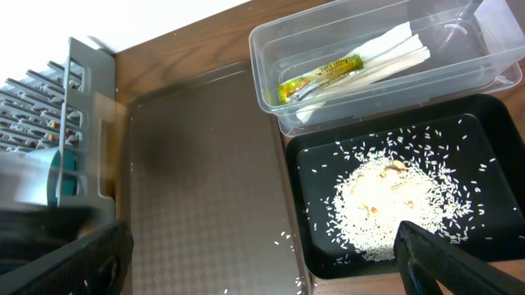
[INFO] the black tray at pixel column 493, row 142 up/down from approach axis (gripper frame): down: 6.4 cm
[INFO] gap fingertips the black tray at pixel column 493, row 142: 38.4 cm
